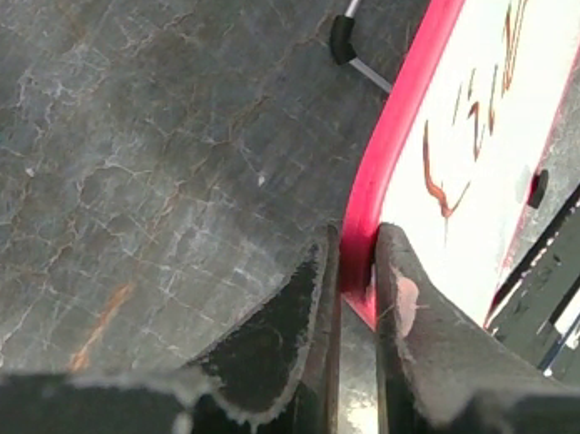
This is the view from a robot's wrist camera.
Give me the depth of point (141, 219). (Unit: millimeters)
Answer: approximately 332 mm
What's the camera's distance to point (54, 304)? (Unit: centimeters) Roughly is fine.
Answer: approximately 32 cm
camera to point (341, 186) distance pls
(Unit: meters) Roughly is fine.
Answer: approximately 0.39 m
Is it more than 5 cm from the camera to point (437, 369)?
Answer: yep
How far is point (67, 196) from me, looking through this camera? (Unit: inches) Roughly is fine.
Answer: approximately 12 in
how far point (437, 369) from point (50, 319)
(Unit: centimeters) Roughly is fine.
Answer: approximately 26 cm
